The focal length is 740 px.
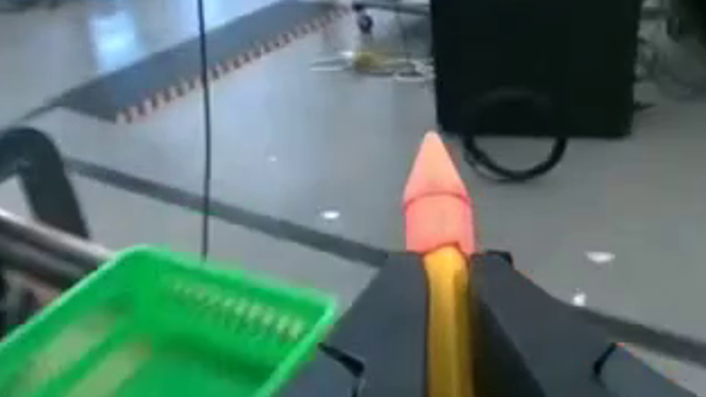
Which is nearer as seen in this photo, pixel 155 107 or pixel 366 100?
pixel 366 100

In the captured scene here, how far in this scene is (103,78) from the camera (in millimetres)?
3113

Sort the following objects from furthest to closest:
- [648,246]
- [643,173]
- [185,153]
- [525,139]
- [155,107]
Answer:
[155,107]
[185,153]
[525,139]
[643,173]
[648,246]

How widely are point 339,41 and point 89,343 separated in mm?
2974

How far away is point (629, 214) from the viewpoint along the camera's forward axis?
1.828 meters

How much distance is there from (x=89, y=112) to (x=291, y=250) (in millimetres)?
1340

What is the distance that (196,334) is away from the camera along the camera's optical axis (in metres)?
0.340

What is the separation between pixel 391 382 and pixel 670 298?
1641 millimetres

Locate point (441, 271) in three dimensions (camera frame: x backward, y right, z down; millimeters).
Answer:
(-103, 12, 10)

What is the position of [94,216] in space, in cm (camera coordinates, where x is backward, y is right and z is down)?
(-214.0, -73.8, 4.9)

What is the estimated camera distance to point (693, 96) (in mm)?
2347

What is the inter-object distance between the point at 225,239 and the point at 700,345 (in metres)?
1.159

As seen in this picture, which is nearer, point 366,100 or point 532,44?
point 532,44

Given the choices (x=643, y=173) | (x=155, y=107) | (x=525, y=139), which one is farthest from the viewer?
(x=155, y=107)

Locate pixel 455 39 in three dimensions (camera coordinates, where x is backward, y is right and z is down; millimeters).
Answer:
(-2070, 291, -454)

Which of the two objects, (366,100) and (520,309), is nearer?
(520,309)

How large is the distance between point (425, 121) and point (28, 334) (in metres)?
2.172

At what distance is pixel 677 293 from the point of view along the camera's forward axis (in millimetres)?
1564

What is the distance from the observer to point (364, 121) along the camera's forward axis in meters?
2.472

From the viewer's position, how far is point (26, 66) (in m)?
3.321

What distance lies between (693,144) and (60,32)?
3013 millimetres

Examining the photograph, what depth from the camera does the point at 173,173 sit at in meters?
2.320

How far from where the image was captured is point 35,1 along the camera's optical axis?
431.6cm
